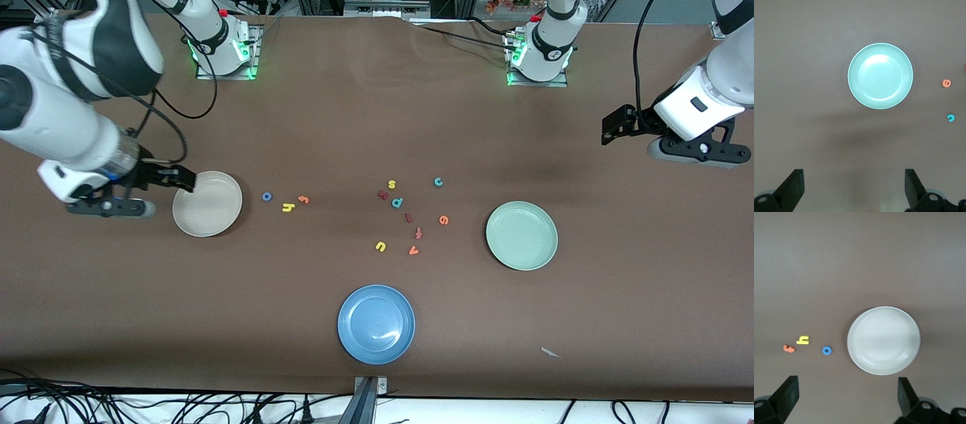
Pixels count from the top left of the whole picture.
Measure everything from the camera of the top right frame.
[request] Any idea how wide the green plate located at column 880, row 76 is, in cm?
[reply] 19.7 cm
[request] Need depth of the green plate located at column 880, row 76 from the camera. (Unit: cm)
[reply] 53.4 cm
